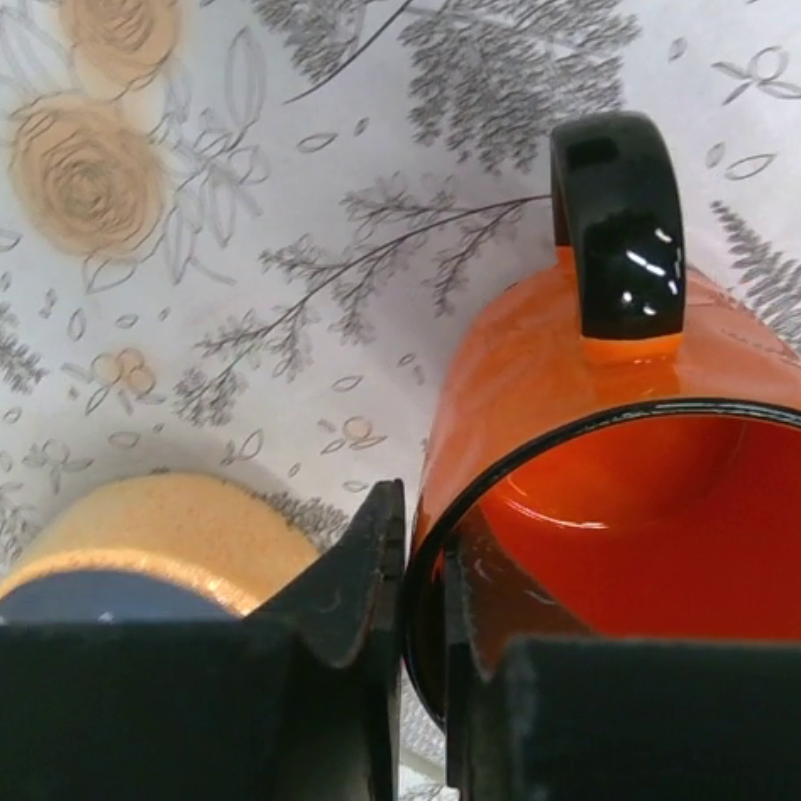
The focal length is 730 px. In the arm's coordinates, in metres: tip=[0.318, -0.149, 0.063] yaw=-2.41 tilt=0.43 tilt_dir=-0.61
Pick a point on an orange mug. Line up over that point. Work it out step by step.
Orange mug: at (666, 466)
Going straight down, the gripper lands at: (445, 388)
Error right in the image ≈ 0.056 m
Error up in the image ≈ -0.008 m
Image right, in the arm's axes = (cos(yaw), sin(yaw)) = (cos(-2.41), sin(-2.41)) = (-0.744, -0.668)
Image up, in the arm's axes = (-sin(yaw), cos(yaw)) = (0.668, -0.744)
Move = error right × image right + error up × image up = 0.056 × (-0.744, -0.668) + (-0.008) × (0.668, -0.744) = (-0.047, -0.031) m
Goal = tip + move = (0.318, -0.149) + (-0.047, -0.031) = (0.271, -0.180) m
Distance to move = √((-0.047)² + (-0.031)²) = 0.056 m
Lined up already (within 0.02 m)? 0.056 ≥ 0.02, so no
